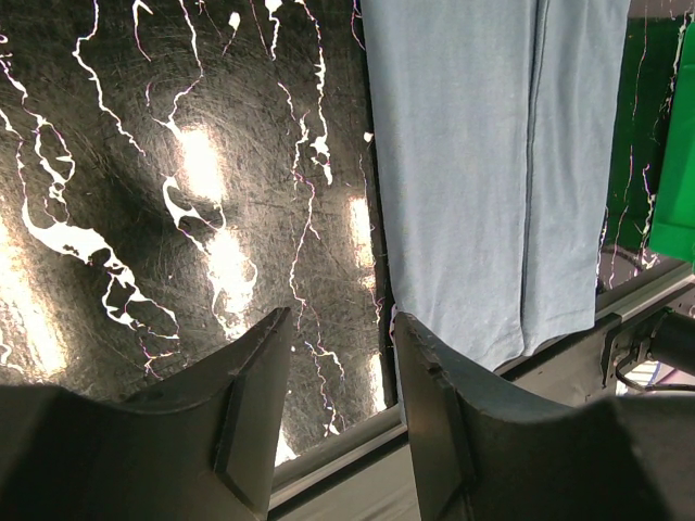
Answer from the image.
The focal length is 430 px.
Question: Hit the cloth at x=495, y=91 from its left side, as seen in the image: would it move toward the picture's middle?
Answer: no

Question: Does dragging the green tray at x=671, y=239 rightward take it away from the middle of the image?
Answer: yes

